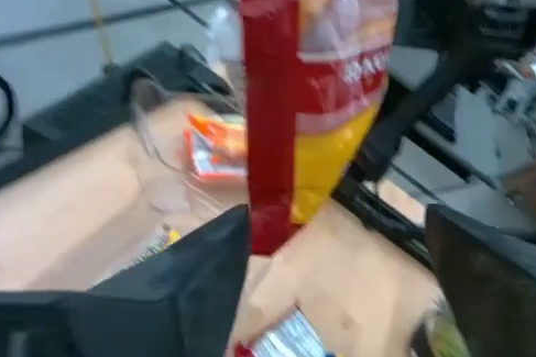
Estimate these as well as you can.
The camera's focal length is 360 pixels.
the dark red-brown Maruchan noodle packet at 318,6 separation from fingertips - 6.3 cm
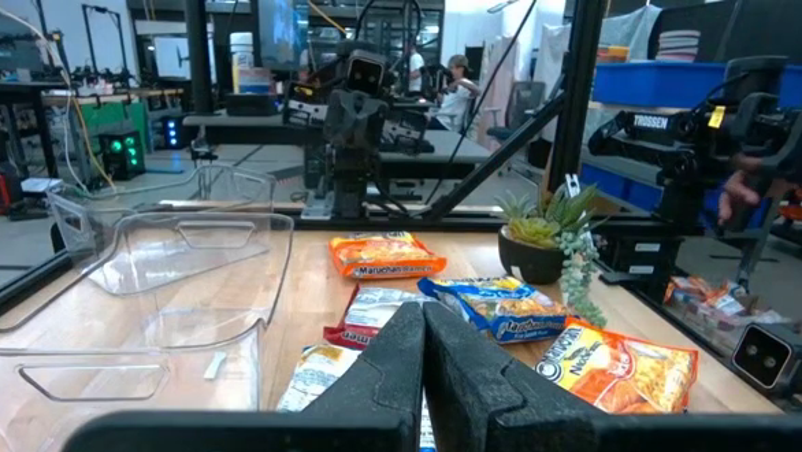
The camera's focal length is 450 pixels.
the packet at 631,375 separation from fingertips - 30.0 cm
